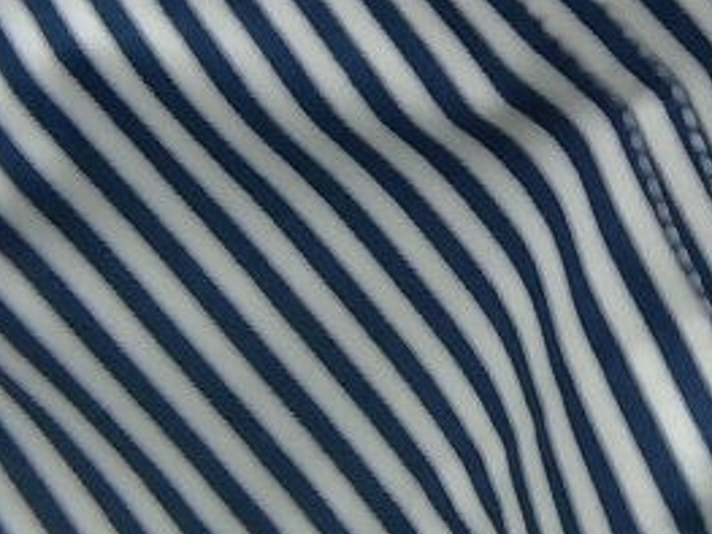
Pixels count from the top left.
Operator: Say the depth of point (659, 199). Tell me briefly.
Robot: Around 13.7 cm.
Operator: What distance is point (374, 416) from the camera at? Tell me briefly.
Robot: Estimated at 14.8 cm.
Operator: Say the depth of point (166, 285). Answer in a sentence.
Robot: The depth is 14.7 cm.
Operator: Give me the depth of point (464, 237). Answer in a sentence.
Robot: That's 14.4 cm.
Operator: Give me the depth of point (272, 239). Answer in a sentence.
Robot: The depth is 14.6 cm.
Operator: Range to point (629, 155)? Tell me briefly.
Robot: Somewhere near 13.8 cm.
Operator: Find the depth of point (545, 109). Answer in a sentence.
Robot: I'd estimate 14.0 cm.
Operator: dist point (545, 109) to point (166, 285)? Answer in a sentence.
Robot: I get 4.7 cm.
